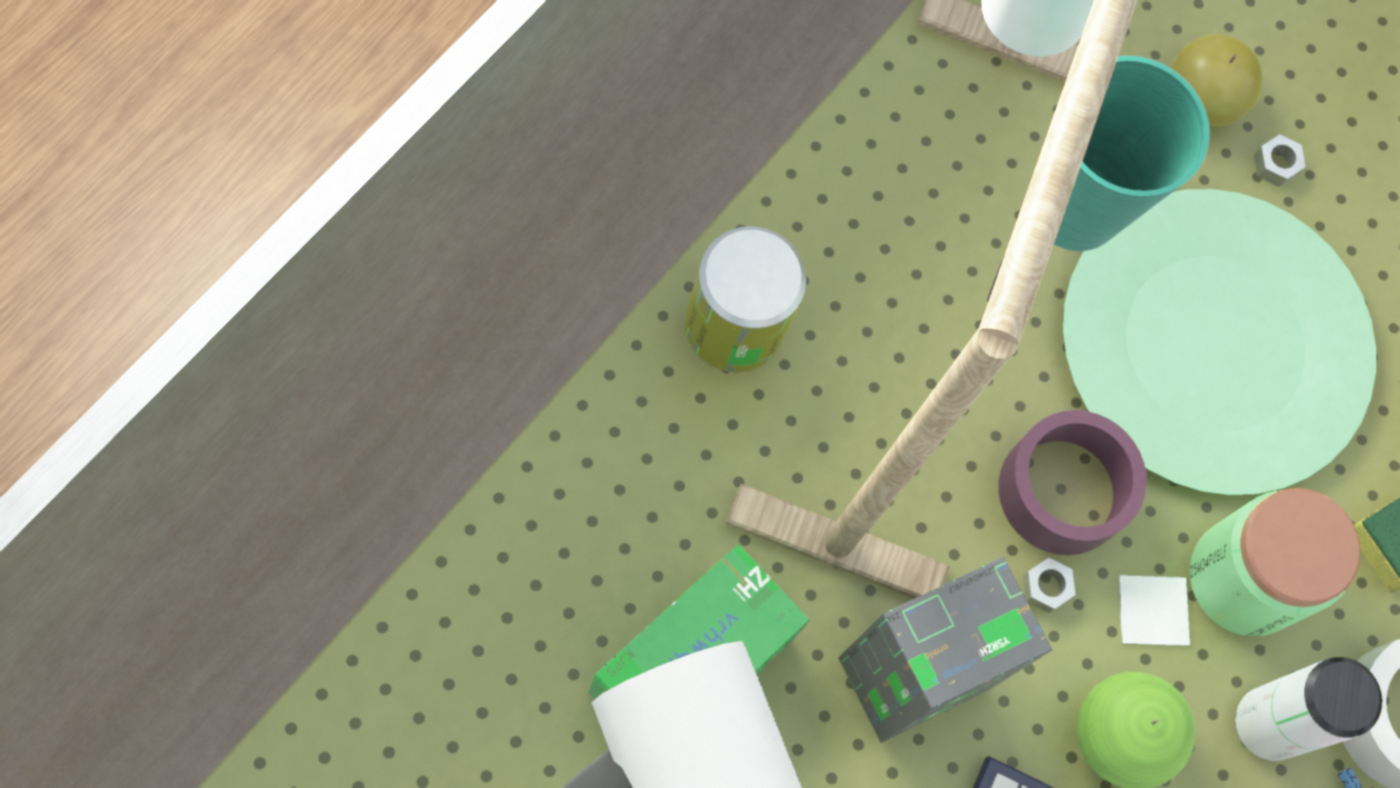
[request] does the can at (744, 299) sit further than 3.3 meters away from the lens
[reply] nope
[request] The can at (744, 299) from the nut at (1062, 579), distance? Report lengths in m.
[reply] 0.31
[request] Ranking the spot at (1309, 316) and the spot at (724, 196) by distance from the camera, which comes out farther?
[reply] spot at (724, 196)
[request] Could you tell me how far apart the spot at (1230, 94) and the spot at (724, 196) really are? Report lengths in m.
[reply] 0.70
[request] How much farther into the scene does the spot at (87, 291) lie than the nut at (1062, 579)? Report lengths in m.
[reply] 0.94
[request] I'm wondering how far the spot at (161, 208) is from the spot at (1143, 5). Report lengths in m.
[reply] 1.29
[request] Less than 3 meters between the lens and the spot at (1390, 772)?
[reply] yep
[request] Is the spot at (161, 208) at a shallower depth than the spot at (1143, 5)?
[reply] nope
